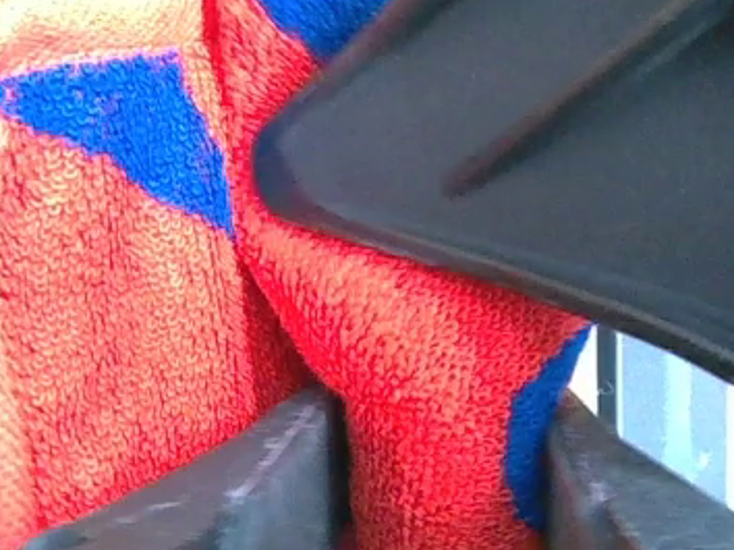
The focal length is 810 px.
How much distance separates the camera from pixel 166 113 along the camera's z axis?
0.116 meters

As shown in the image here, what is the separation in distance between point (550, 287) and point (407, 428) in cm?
2.9

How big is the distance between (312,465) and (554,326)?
3.9cm

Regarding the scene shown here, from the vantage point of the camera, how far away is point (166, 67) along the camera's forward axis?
115 millimetres

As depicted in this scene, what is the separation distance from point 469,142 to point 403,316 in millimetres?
25

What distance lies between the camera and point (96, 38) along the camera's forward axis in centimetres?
11.0

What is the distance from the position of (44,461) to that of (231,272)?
3.5cm

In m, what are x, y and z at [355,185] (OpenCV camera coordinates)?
(-0.001, -0.012, 0.112)

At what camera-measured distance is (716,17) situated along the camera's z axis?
0.082 m

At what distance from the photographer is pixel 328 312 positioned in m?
0.114

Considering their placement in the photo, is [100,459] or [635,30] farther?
[100,459]

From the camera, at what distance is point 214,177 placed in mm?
120

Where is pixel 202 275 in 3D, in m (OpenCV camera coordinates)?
(-0.023, 0.000, 0.120)

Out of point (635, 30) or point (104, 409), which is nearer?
point (635, 30)

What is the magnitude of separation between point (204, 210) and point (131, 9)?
28mm

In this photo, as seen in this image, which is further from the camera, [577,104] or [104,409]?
[104,409]

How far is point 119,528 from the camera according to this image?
83 millimetres

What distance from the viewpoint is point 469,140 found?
0.102 metres

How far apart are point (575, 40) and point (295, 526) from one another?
69 mm

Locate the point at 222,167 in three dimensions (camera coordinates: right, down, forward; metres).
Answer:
(-0.020, -0.015, 0.120)

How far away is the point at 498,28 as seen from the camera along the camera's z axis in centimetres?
9.8
